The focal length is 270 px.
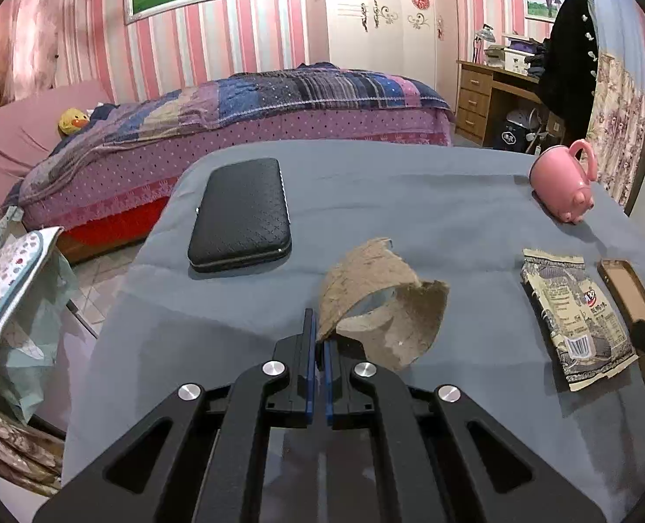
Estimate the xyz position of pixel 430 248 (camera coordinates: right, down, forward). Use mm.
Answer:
(83, -10, 195)

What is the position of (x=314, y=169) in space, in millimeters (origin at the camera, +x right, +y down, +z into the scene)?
(-8, -103, 289)

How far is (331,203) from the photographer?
24.1cm

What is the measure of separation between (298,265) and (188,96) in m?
1.46

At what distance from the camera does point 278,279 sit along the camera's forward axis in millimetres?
180

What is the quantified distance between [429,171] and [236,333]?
262 mm

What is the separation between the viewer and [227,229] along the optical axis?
20.2 centimetres

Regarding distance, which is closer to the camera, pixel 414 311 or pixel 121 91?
pixel 414 311

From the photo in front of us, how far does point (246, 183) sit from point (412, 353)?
214 millimetres

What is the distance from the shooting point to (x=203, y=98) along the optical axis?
2.956 feet

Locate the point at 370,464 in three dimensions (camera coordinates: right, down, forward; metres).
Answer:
(0.022, 0.093, 0.095)

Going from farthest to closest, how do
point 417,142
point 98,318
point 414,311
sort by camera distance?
point 417,142
point 98,318
point 414,311

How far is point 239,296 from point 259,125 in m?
0.88

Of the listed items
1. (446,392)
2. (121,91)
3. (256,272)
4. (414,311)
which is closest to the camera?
(446,392)

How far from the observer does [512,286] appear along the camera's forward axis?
162 millimetres

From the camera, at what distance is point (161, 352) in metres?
0.14

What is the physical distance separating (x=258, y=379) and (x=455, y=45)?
11.287 feet

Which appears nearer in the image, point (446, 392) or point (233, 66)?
point (446, 392)

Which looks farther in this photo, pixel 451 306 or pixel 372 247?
pixel 451 306

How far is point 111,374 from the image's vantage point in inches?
4.79

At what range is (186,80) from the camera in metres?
2.01

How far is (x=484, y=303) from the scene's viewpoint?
0.509 feet

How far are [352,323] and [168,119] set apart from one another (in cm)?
100.9
